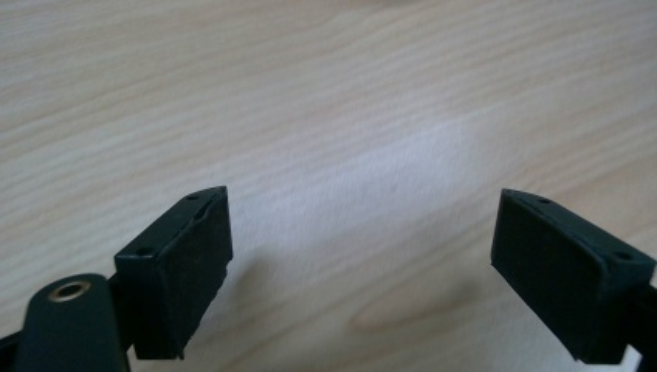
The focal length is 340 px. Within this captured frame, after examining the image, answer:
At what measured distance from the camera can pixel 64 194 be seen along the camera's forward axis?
0.398 feet

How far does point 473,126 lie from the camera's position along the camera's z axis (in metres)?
0.134

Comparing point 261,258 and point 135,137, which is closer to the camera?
point 261,258

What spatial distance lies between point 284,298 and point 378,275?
0.102ft

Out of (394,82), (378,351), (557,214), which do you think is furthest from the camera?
(394,82)

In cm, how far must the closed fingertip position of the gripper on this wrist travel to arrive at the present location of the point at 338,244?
1.3

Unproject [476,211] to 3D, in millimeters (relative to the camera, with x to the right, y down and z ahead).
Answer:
(52, 9, 117)

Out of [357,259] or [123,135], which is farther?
[123,135]

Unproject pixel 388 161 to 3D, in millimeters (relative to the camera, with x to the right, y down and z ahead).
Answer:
(22, -9, 126)

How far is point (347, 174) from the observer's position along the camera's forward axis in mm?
124

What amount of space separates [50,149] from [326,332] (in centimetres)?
12.6

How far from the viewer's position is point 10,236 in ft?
0.376

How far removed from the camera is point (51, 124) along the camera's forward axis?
5.31 inches

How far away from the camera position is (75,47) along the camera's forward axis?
0.155 m

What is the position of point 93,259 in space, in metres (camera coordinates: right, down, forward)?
(-0.078, 0.024, 0.111)

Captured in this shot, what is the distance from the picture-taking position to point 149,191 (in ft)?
0.399

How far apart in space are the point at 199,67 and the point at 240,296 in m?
0.102

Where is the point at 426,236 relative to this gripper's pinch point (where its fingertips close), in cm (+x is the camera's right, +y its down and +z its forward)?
(2.4, 0.9, 0.0)

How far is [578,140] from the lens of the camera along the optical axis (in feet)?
0.428

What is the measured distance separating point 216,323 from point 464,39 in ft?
0.513

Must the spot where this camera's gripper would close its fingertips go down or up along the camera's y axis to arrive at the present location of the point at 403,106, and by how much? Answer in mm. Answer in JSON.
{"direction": "up", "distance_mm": 40}

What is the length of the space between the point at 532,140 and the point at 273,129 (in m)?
0.101

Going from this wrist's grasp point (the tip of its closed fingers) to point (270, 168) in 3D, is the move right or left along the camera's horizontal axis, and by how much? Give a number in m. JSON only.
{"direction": "left", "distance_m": 0.031}

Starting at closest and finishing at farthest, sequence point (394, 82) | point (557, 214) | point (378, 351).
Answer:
point (557, 214) → point (378, 351) → point (394, 82)

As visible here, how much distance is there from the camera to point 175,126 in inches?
5.28

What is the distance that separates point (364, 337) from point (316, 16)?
5.65 inches
